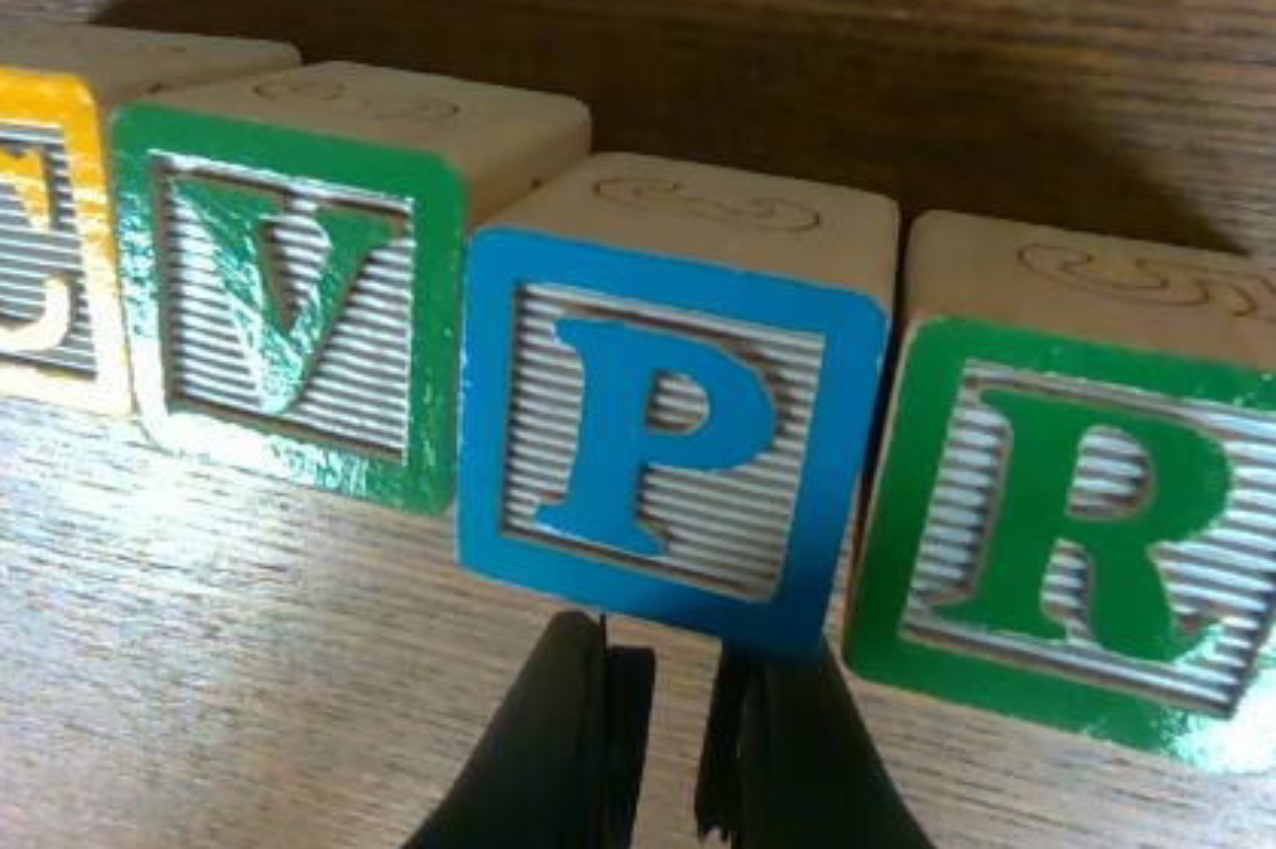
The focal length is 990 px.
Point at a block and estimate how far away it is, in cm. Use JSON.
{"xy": [1149, 442], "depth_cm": 6.3}
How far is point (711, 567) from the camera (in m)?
0.075
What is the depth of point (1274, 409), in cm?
6.0
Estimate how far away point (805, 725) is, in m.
0.066
